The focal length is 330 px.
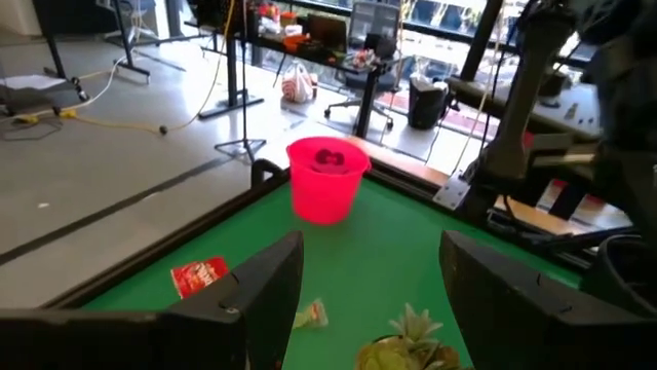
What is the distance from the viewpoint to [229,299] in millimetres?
64

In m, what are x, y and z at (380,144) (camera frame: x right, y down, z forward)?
(0.411, -0.369, 2.807)

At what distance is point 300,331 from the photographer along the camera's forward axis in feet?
1.40

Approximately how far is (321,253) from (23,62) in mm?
4214

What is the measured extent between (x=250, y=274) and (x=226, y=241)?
1.629ft

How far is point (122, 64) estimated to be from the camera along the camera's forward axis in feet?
11.60

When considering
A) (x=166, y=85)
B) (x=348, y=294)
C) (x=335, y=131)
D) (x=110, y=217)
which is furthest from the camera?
(x=166, y=85)

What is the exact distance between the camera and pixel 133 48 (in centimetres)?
411.8

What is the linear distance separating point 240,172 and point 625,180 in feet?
7.09

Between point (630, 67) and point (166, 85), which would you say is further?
point (166, 85)

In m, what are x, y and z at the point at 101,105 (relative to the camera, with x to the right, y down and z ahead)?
(-1.967, -0.706, 2.806)

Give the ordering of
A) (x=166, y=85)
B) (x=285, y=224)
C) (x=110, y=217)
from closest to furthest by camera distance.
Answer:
(x=285, y=224) < (x=110, y=217) < (x=166, y=85)

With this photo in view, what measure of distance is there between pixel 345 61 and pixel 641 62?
1.84 metres

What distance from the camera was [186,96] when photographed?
317.2 cm

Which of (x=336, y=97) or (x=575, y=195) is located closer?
(x=575, y=195)

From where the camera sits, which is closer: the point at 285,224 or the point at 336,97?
the point at 285,224

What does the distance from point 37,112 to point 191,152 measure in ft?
4.47

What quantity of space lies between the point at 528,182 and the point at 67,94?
11.250 ft

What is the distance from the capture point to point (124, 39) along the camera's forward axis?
11.351ft

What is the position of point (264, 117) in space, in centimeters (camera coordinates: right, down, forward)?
(-61.3, -64.1, 302.5)

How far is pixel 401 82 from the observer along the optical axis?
3439 mm

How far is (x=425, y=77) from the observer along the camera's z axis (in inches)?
126.27

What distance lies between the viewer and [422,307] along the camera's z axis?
484 mm
